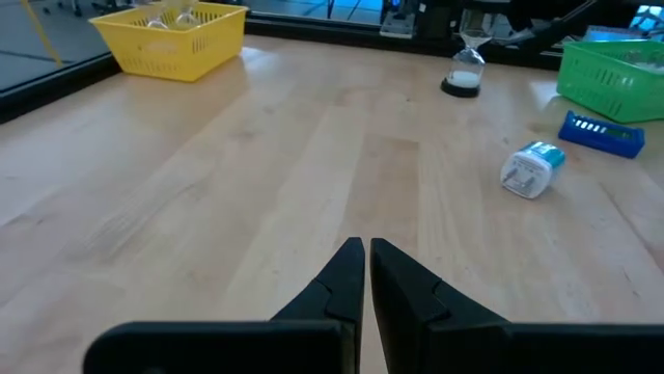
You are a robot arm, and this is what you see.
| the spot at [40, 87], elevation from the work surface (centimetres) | 1.5 |
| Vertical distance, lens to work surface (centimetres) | 14.4 |
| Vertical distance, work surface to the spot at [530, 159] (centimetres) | 2.8 |
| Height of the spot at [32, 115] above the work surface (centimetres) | 0.0 |
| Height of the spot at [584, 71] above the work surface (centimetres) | 3.8 |
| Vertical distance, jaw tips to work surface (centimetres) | 6.2 |
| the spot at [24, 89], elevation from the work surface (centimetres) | 1.7 |
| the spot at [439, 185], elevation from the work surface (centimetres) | 0.0 |
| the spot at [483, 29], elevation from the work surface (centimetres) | 7.0 |
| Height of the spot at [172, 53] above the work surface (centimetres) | 3.3 |
